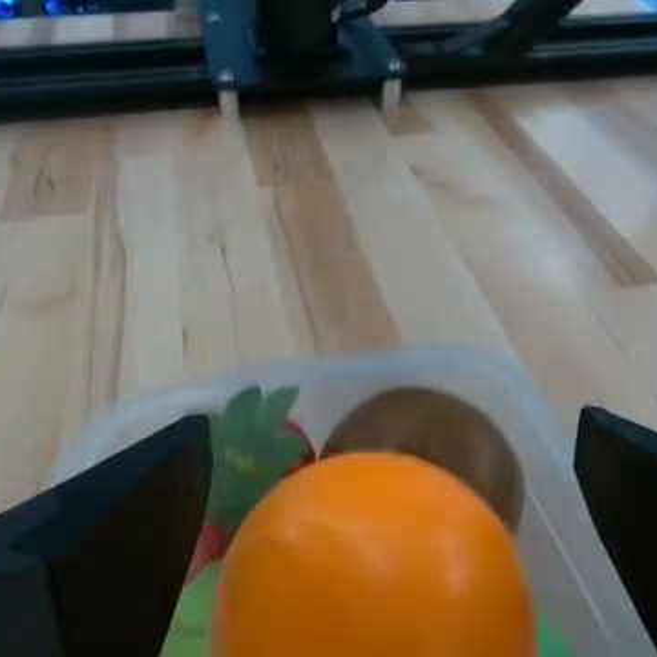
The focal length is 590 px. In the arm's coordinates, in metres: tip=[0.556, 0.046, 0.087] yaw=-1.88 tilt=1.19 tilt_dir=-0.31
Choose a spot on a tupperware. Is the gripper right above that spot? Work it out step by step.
Tupperware: pixel (530, 411)
Where the gripper would land: (371, 628)
Error right in the image ≈ 0.063 m
Error up in the image ≈ 0.077 m
Image right, in the arm's axes = (cos(yaw), sin(yaw)) = (cos(-1.88), sin(-1.88)) = (-0.304, -0.953)
Image up, in the arm's axes = (-sin(yaw), cos(yaw)) = (0.953, -0.304)
Move = error right × image right + error up × image up = 0.063 × (-0.304, -0.953) + 0.077 × (0.953, -0.304) = (0.054, -0.083) m
Goal = tip + move = (0.556, 0.046) + (0.054, -0.083) = (0.610, -0.037) m
Distance to move = √(0.054² + (-0.083)²) = 0.099 m
Lined up (within 0.02 m)? 0.099 ≥ 0.02, so no
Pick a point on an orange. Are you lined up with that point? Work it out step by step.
Orange: pixel (375, 555)
Where the gripper would land: (371, 628)
Error right in the image ≈ -0.004 m
Error up in the image ≈ -0.029 m, after correcting for the viewing angle (in raw pixels, the point is above the landing spot)
Image right, in the arm's axes = (cos(yaw), sin(yaw)) = (cos(-1.88), sin(-1.88)) = (-0.304, -0.953)
Image up, in the arm's axes = (-sin(yaw), cos(yaw)) = (0.953, -0.304)
Move = error right × image right + error up × image up = -0.004 × (-0.304, -0.953) + (-0.029) × (0.953, -0.304) = (-0.026, 0.013) m
Goal = tip + move = (0.556, 0.046) + (-0.026, 0.013) = (0.530, 0.059) m
Distance to move = √((-0.026)² + 0.013²) = 0.029 m
Lined up (within 0.02 m)? 0.029 ≥ 0.02, so no
